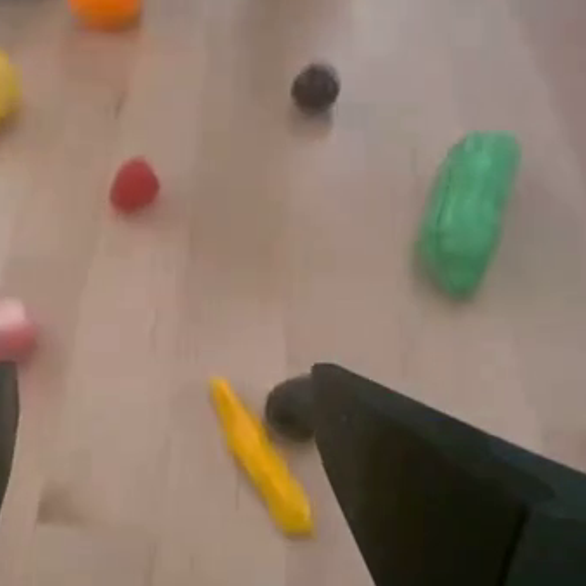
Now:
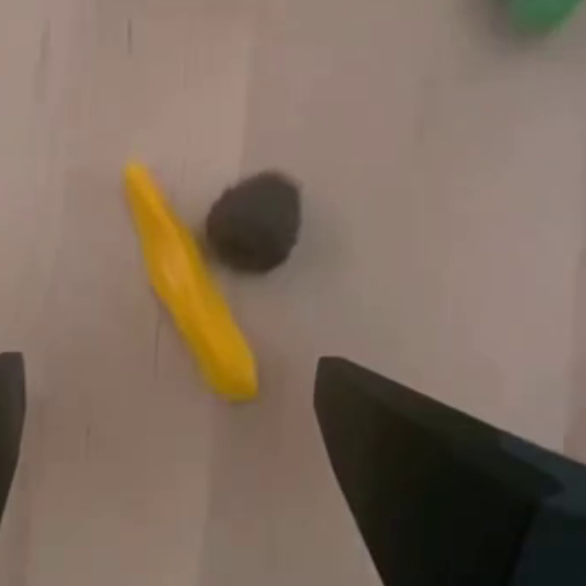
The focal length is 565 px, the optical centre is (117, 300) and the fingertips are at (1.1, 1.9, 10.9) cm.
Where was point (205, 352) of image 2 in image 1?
[270, 492]
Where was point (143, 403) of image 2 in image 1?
[229, 538]
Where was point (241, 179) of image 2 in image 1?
[287, 380]
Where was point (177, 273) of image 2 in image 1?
[248, 439]
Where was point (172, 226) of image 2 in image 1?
[243, 410]
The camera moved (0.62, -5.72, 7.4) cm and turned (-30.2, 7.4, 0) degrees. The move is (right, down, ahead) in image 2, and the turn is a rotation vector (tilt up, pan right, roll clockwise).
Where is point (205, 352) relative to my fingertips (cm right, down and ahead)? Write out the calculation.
In image 1: (270, 492)
Lens distortion: small
Corrected for the turn = (270, 492) rotated by (30.2, -7.4, 0) degrees = (189, 184)
Disparity in y = 184 - 352 = -168 px
Pixels from centre = 184 - 300 = -116 px
Depth = (focal length * move down - pixels from centre * move ahead) / disparity = (565 * (-5.72) - (-116) * 7.4) / (-168) = (-3231.8 - (-858.4)) / (-168) = -2373.4 / (-168) = 14.1 cm
Right of the camera = (x - centre x) * depth / focal length = (205 - 117) * 14.1 / 565 = 2.2 cm
Down from the camera = (y - centre y) * depth / focal length = (352 - 300) * 14.1 / 565 = 1.3 cm
Offset = (right, down, depth) - fingertips = (2.2, 1.3, 14.1) - (1.1, 1.9, 10.9) = (1.1, -0.6, 3.2) cm
Between the fingers? no
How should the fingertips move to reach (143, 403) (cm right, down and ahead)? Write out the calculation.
In image 1: (229, 538)
Lens distortion: small
Corrected for the turn = (229, 538) rotated by (30.2, -7.4, 0) degrees = (148, 225)
Disparity in y = 225 - 403 = -178 px
Pixels from centre = 225 - 300 = -75 px
Depth = (focal length * move down - pixels from centre * move ahead) / disparity = (565 * (-5.72) - (-75) * 7.4) / (-178) = (-3231.8 - (-555)) / (-178) = -2676.8 / (-178) = 15.0 cm
Right of the camera = (x - centre x) * depth / focal length = (143 - 117) * 15.0 / 565 = 0.7 cm
Down from the camera = (y - centre y) * depth / focal length = (403 - 300) * 15.0 / 565 = 2.7 cm
Offset = (right, down, depth) - fingertips = (0.7, 2.7, 15.0) - (1.1, 1.9, 10.9) = (-0.4, 0.8, 4.1) cm
Between the fingers? no
